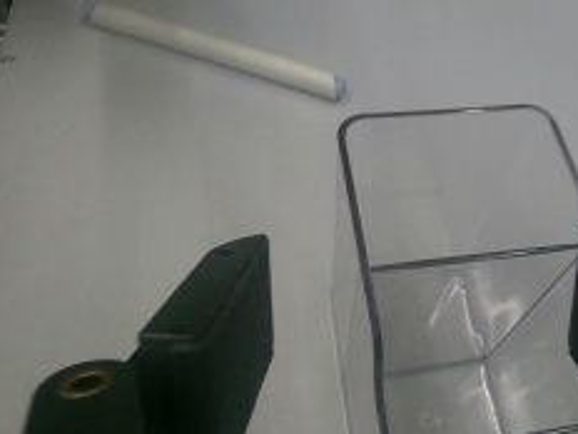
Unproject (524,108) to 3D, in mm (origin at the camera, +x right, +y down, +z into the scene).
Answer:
(66, -31, 146)

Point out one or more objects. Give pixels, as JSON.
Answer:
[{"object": "box", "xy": [459, 190]}]

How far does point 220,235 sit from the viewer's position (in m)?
0.246

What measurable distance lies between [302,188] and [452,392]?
0.114m

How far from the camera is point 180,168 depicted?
0.873 feet

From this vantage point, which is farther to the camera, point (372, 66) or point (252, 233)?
point (372, 66)

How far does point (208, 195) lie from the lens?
257 mm

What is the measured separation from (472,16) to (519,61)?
4.4 centimetres

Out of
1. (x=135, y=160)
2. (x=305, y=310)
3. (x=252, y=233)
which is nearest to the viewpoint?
(x=305, y=310)

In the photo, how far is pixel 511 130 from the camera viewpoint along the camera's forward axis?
0.506 ft

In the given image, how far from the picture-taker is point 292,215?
0.824 ft

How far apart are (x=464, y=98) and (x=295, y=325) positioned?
0.524ft

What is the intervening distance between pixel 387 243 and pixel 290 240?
43 millimetres

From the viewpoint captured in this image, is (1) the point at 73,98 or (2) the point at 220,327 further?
(1) the point at 73,98

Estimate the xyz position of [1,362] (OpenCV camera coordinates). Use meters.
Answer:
(-0.107, 0.055, 0.218)

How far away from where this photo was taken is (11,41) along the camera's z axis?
0.312m

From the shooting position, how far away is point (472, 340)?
21.7 centimetres

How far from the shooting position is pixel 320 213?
25.2 cm
